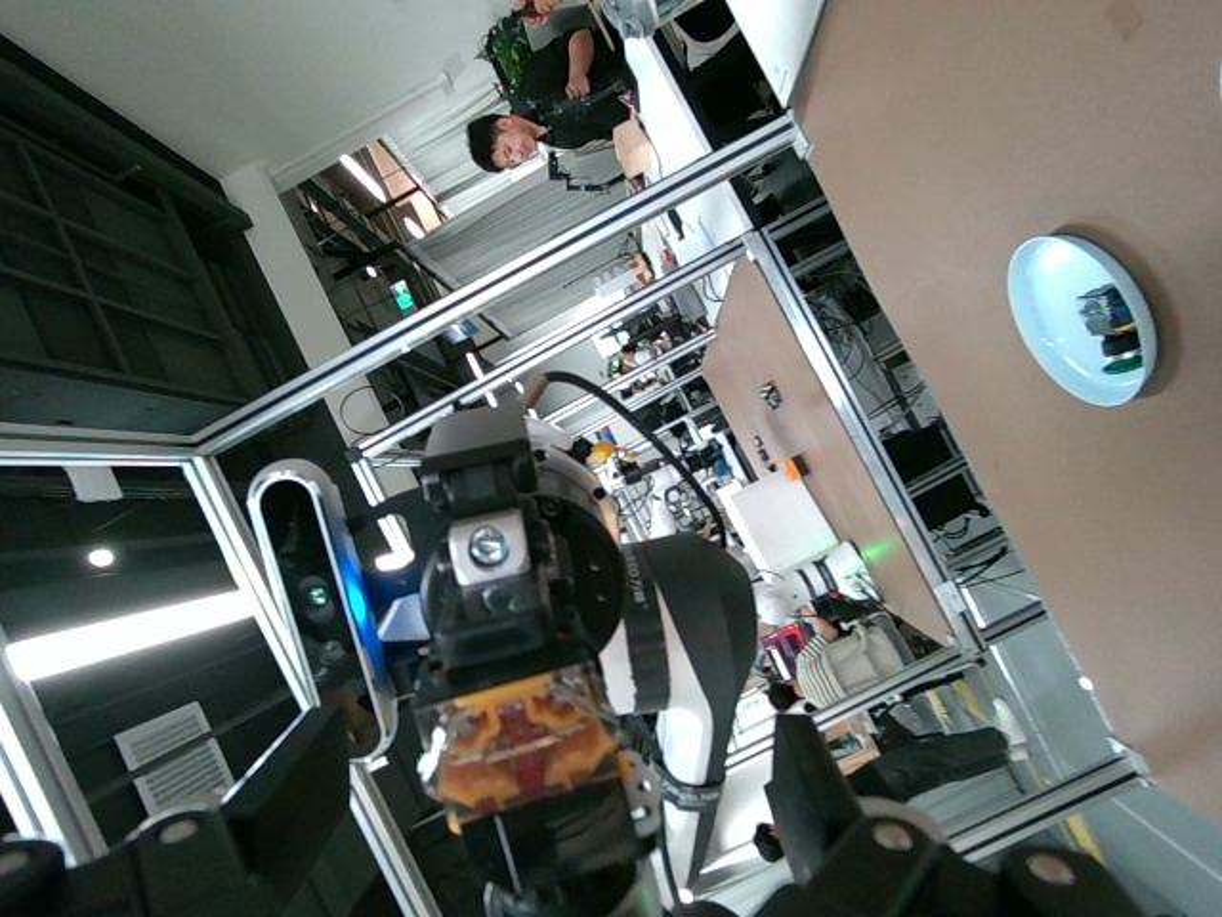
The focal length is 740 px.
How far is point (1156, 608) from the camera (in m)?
0.86
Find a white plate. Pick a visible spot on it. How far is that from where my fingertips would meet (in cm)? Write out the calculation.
Where the fingertips would meet: at (567, 730), depth ≈ 16.4 cm
White plate: at (1054, 268), depth ≈ 72.2 cm
Forward = object depth - fingertip depth = 72.2 - 16.4 = 55.8 cm
Right of the fingertips ≈ 44.3 cm
Down from the fingertips ≈ -25.0 cm
Total distance = √(forward² + right² + down²) = √(55.8² + 44.3² + (-25.0)²) = 75.5 cm
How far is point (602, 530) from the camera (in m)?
0.28
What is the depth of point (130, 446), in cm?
118.5
